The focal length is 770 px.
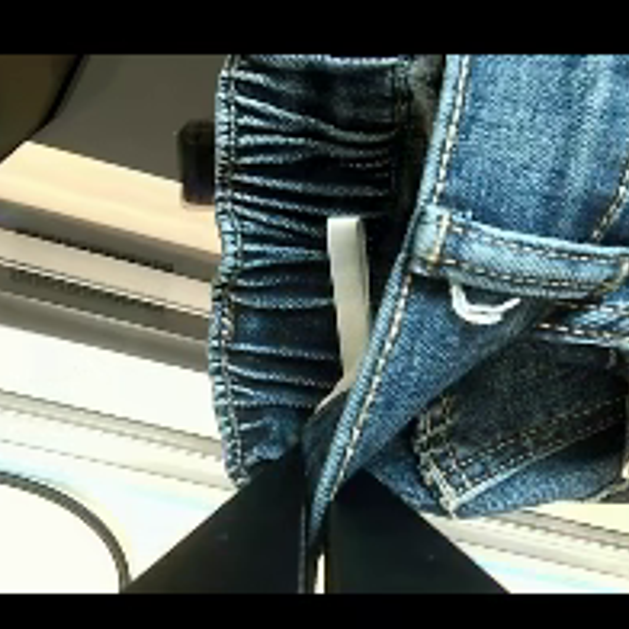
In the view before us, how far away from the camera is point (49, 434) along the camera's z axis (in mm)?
275

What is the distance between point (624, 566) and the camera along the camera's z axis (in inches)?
11.56

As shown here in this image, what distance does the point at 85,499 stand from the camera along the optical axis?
28.6cm

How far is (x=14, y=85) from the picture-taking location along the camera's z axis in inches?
8.77

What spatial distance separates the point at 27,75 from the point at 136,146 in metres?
0.035

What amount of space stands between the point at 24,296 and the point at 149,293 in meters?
0.042

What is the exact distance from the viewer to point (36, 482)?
28.3 cm

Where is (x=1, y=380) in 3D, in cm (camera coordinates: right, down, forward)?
(-10.9, 2.3, 26.7)

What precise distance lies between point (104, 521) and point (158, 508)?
0.022 metres

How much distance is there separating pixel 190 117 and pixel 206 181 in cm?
1.9

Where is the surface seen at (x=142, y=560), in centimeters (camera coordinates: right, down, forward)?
(-6.7, 9.6, 29.7)

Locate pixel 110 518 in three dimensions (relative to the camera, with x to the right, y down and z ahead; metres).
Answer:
(-0.077, 0.077, 0.289)

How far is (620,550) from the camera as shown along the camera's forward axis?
0.954 ft

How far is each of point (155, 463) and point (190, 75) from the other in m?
0.137

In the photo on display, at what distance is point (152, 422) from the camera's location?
0.272 metres

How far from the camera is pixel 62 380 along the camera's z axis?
0.266 metres

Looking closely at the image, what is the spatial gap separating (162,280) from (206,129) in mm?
52

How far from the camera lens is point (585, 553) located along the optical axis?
0.958ft
